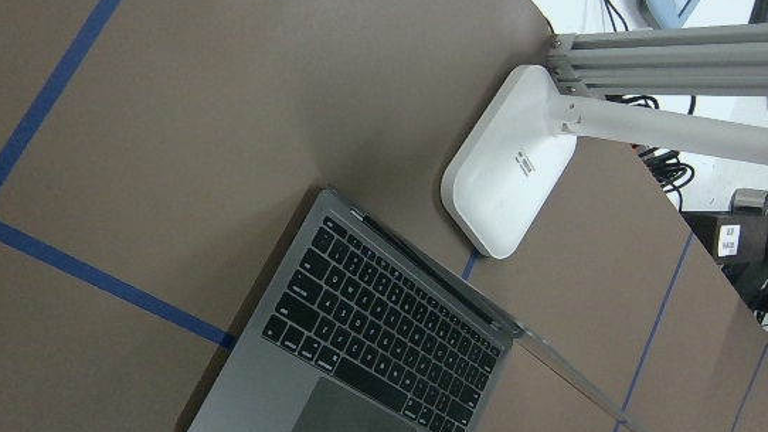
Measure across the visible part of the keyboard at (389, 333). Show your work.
Actual size ≈ 10.1 cm
Edges: (358, 389), (417, 285)
Size in the image = √((417 - 358)² + (389 - 285)²) = 120 px
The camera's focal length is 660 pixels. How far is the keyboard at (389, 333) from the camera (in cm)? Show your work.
Distance from the camera = focal length · actual size / size in the image = 660 · 10.1 / 120 = 55.5 cm
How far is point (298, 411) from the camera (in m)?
0.504
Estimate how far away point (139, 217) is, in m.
0.414
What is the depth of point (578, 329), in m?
0.752
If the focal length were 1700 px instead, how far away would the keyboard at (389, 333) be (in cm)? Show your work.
Distance from the camera = focal length · actual size / size in the image = 1700 · 10.1 / 120 = 143.1 cm
